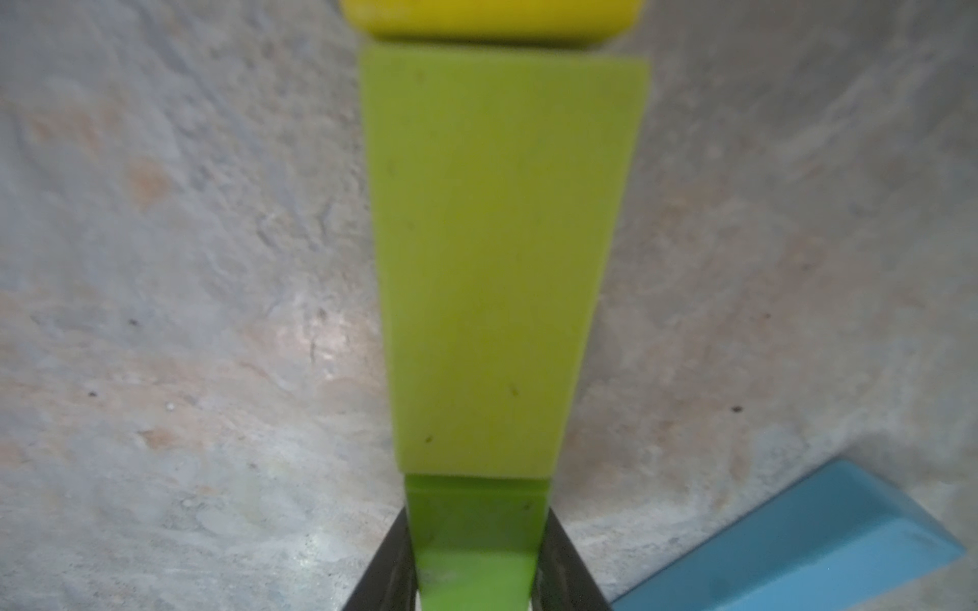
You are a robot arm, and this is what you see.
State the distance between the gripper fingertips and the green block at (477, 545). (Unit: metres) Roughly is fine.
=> 0.02 metres.
